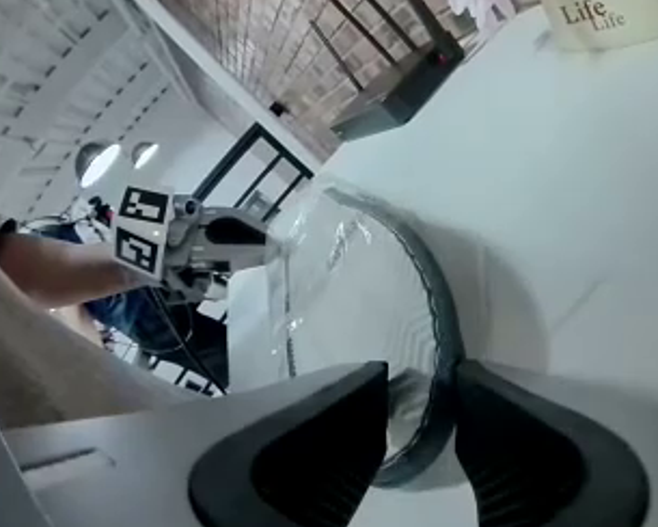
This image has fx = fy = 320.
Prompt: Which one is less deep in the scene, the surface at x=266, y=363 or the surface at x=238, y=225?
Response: the surface at x=266, y=363

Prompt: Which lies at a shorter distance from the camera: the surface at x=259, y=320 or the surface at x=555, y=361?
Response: the surface at x=555, y=361

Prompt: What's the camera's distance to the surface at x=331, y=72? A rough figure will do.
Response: approximately 99 centimetres

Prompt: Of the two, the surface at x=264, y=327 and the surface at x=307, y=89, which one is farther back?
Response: the surface at x=307, y=89

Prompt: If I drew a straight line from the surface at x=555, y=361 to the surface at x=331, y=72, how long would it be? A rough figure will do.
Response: approximately 112 centimetres

